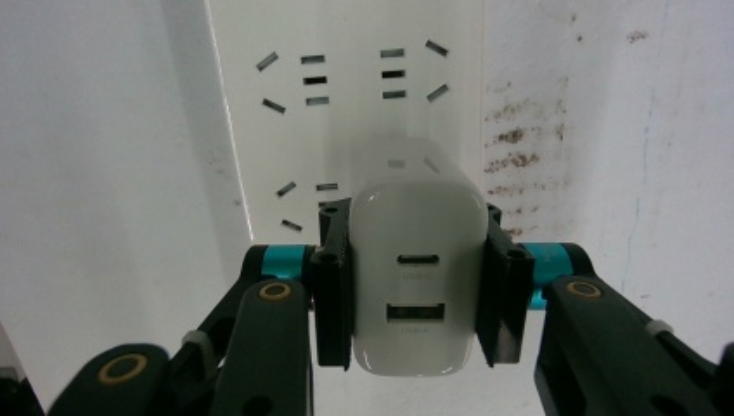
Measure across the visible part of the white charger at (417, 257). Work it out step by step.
Physical span ≈ 2.9 cm
Edges: (354, 257), (482, 257)
Span in pixels = 482 − 354 = 128 px
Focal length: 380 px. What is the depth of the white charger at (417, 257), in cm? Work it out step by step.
Distance from the camera = focal length × physical span / span in pixels = 380 × 2.9 / 128 = 8.6 cm
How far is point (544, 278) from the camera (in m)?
0.08
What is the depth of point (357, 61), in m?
0.12
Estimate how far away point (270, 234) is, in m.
0.14
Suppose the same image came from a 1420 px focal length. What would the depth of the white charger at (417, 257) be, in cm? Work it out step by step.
Distance from the camera = focal length × physical span / span in pixels = 1420 × 2.9 / 128 = 32.2 cm
